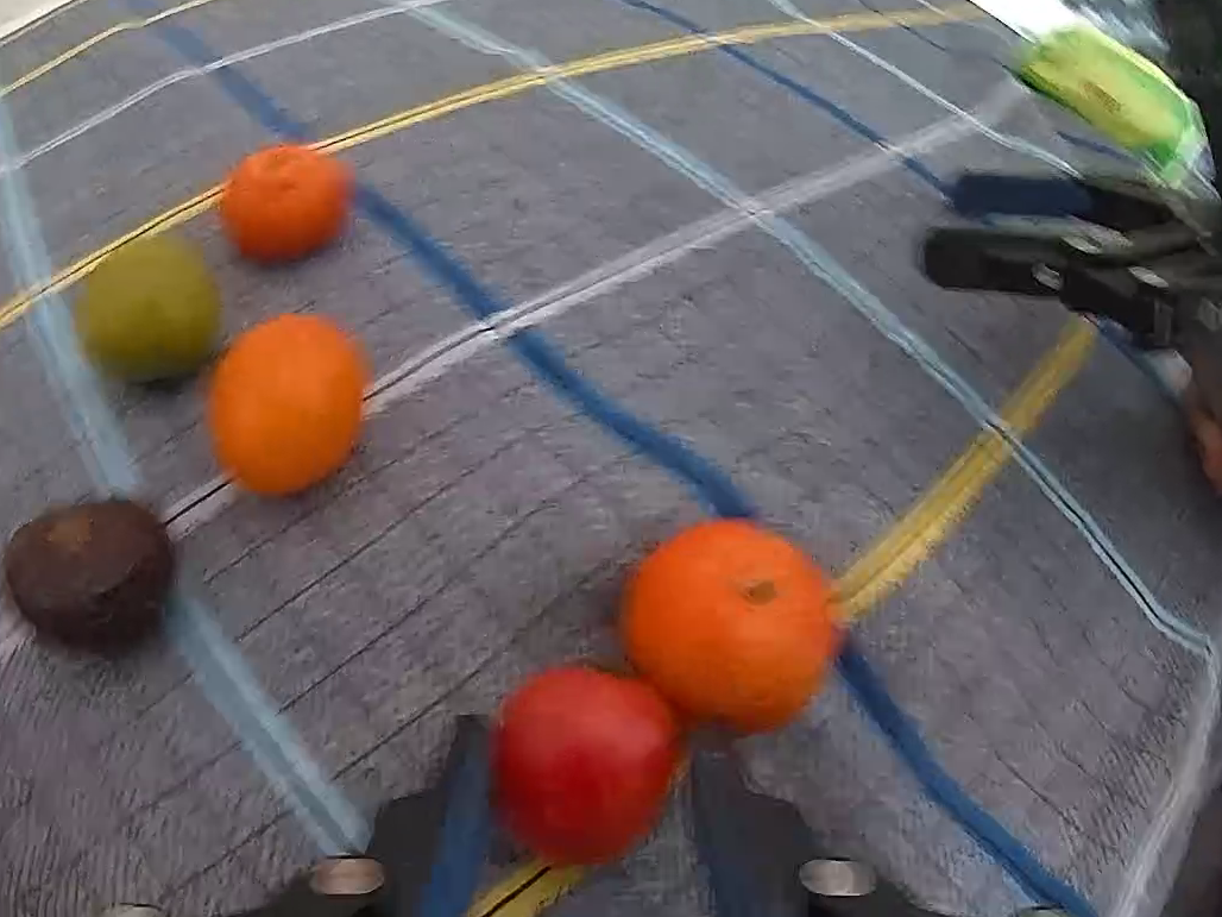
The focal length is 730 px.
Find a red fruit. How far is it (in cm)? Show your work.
Location: (586, 748)
Edge pixels: (495, 743), (667, 790)
Size in the image = sqrt((667 - 495)^2 + (790 - 743)^2) = 178 px
Physical size: about 2.9 cm
Distance = focal length * physical size / size in the image = 730 * 2.9 / 178 = 11.9 cm
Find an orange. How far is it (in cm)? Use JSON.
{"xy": [289, 383], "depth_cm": 13.4}
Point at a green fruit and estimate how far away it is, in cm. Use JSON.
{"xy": [151, 302], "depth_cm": 14.1}
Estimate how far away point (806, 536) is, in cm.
16.6
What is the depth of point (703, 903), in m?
0.127
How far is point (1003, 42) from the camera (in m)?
0.422
